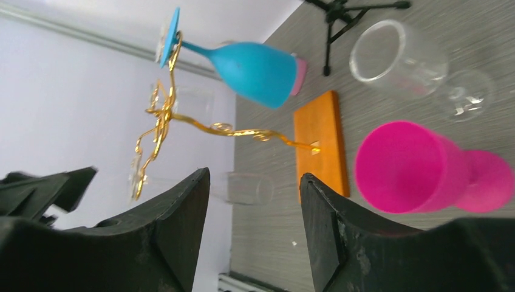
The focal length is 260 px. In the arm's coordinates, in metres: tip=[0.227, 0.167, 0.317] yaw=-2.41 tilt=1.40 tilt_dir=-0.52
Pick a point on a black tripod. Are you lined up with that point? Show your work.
Black tripod: at (335, 12)
Spot straight below the gripper: (492, 205)
Gap right in the image ≈ -0.125 m
Gap up in the image ≈ 0.352 m
Image right, in the arm's axes = (cos(yaw), sin(yaw)) = (cos(-2.41), sin(-2.41)) = (-0.744, -0.668)
Image up, in the arm's axes = (-sin(yaw), cos(yaw)) = (0.668, -0.744)
Move = gap right * image right + gap up * image up = -0.125 * (-0.744, -0.668) + 0.352 * (0.668, -0.744) = (0.328, -0.178) m
New position = tip + move = (0.227, 0.167) + (0.328, -0.178) = (0.555, -0.011) m
Distance to move = sqrt(0.328^2 + (-0.178)^2) = 0.373 m
Lined up (within 0.02 m)? 0.373 >= 0.02, so no
